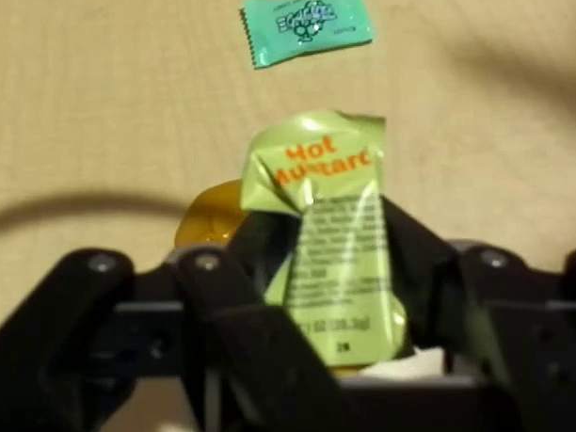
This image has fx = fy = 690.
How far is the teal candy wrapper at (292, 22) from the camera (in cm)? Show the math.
True size ≈ 5.8 cm
Edges: (246, 34), (366, 4)
Size in pixels = sqrt((366 - 246)^2 + (34 - 4)^2) = 124 px
Distance = focal length * true size / size in pixels = 690 * 5.8 / 124 = 32.3 cm
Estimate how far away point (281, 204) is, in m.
0.152
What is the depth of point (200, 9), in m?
0.344
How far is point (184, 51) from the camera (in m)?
0.334
